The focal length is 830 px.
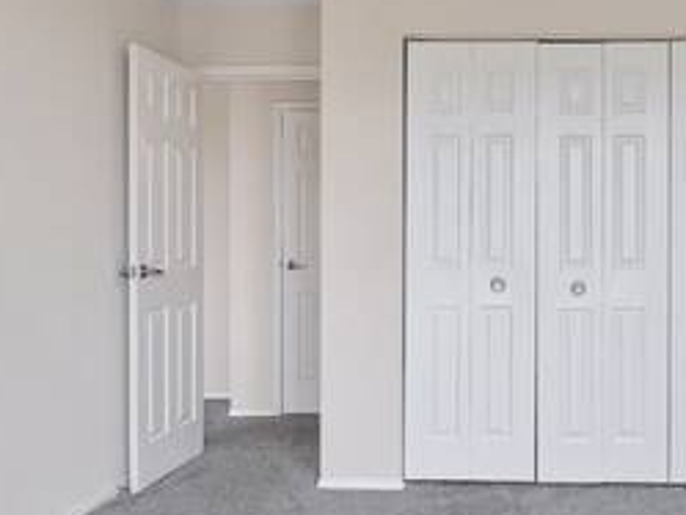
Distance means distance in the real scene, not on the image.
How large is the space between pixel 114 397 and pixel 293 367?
1685mm

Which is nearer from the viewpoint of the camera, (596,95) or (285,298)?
(596,95)

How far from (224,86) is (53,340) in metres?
2.71

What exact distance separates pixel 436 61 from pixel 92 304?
173 cm

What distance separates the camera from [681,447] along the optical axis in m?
3.41

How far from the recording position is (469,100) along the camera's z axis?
142 inches

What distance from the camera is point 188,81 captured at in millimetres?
4314

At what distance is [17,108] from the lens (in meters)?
3.21

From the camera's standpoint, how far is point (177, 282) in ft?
13.9

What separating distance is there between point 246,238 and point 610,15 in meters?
2.86

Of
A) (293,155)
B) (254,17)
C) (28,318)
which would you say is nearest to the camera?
(28,318)

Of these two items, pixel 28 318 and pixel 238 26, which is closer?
pixel 28 318

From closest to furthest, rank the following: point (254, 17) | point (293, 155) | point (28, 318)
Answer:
1. point (28, 318)
2. point (254, 17)
3. point (293, 155)

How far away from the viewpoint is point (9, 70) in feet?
10.4

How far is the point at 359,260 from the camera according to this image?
3.69 meters

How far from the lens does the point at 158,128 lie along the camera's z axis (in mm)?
4029

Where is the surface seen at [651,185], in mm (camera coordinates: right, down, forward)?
(1332, -310, 3404)

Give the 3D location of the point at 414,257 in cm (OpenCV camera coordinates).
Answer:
(33, 0, 367)

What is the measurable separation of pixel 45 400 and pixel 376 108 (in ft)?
5.59

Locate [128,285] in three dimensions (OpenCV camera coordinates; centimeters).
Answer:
(-87, 12, 387)

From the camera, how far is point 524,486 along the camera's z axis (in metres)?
3.56

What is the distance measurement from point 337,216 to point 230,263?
1987mm

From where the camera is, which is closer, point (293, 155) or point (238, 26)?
point (238, 26)
